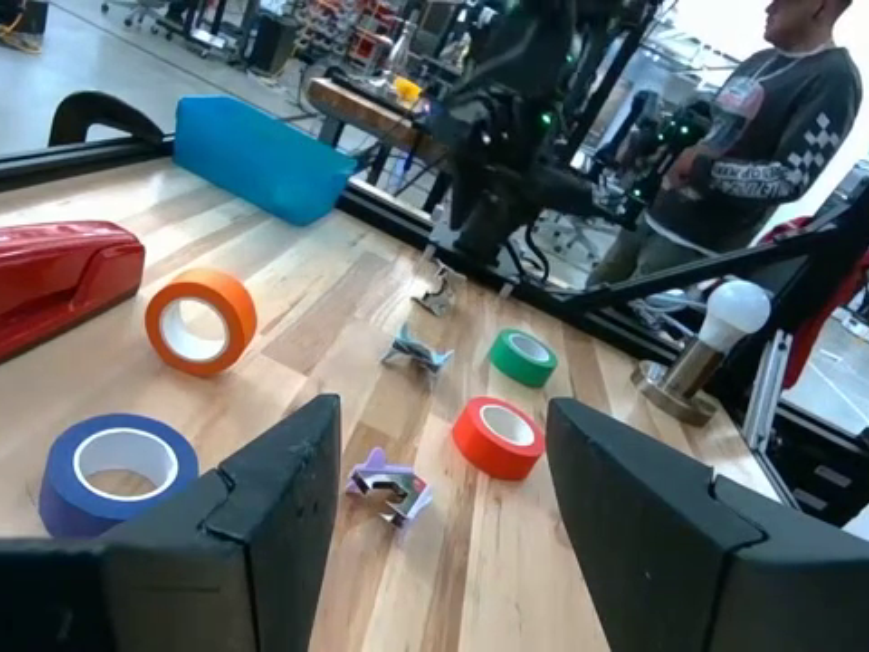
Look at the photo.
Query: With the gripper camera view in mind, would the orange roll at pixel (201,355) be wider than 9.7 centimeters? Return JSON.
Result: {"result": false}
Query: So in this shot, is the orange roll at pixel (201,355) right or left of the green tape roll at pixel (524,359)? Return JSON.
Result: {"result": "left"}
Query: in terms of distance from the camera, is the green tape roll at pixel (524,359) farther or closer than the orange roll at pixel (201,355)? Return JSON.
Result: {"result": "farther"}
